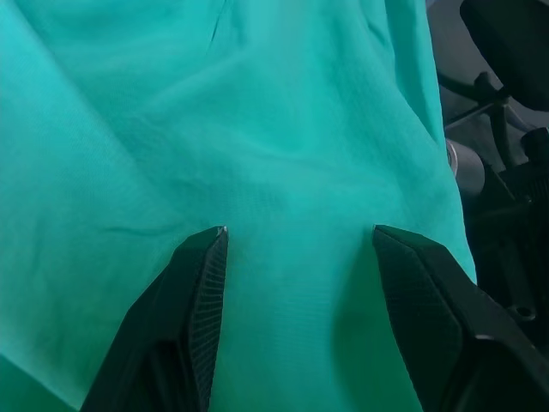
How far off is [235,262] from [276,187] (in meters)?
0.03

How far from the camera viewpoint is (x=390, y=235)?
0.09 m

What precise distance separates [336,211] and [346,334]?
0.04 metres

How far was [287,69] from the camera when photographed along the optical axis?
12.5cm

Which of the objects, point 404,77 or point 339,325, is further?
point 404,77

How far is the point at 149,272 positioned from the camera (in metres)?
0.09

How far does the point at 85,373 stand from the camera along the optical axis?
77 mm

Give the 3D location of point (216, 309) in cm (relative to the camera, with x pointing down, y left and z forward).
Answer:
(2.4, 1.4, 7.9)

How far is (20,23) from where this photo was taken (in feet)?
0.31

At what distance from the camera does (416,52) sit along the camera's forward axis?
0.459 feet

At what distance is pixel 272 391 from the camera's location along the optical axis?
9.0 centimetres

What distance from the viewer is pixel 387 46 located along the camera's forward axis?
0.470ft

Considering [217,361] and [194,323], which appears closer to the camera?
[194,323]

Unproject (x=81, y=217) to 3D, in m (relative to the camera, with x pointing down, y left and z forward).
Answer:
(0.003, 0.051, 0.088)

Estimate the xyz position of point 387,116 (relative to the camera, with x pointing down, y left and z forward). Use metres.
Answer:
(-0.033, -0.041, 0.122)

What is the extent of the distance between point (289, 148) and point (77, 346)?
0.08 metres

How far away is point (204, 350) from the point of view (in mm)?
73

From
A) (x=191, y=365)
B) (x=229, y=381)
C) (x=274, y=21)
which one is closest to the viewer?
(x=191, y=365)

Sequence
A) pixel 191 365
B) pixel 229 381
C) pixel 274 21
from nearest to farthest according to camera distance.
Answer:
pixel 191 365
pixel 229 381
pixel 274 21

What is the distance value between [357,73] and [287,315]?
9.2 cm

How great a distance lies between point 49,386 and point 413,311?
8.3cm

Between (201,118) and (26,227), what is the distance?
0.189 ft

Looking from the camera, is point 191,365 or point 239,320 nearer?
point 191,365
